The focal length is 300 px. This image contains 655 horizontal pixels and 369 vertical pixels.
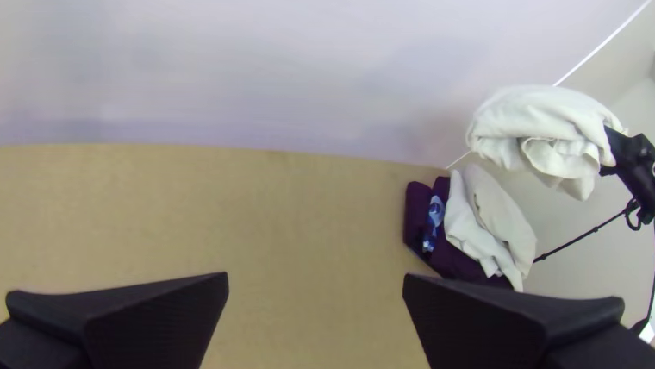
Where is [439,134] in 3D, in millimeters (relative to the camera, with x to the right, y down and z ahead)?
(370, -168, 930)

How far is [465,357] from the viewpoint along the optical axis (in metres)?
0.063

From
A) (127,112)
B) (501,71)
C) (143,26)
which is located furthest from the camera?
(501,71)

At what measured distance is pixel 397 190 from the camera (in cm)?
69.8

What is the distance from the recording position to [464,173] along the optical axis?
626 millimetres

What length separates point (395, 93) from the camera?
691 mm

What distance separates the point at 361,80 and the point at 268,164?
279 mm

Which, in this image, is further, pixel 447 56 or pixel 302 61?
pixel 447 56

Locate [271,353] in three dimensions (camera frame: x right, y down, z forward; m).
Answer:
(-0.074, 0.227, 0.350)

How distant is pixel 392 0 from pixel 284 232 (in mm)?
448

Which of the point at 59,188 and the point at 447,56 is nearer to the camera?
the point at 59,188

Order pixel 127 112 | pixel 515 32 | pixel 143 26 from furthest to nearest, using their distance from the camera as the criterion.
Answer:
pixel 515 32 > pixel 127 112 > pixel 143 26

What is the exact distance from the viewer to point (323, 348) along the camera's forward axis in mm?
393

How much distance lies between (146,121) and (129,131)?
0.154 feet

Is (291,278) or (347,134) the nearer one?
(291,278)

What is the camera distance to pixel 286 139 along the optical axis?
717 mm

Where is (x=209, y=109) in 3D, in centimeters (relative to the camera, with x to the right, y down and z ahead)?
(-23.1, -15.1, 54.6)

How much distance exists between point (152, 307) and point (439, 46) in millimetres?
691

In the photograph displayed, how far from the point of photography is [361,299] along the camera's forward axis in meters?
0.478

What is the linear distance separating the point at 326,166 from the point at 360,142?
0.262 m

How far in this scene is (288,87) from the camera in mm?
572

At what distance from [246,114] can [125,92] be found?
0.838 feet

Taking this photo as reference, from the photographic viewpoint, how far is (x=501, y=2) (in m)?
0.483
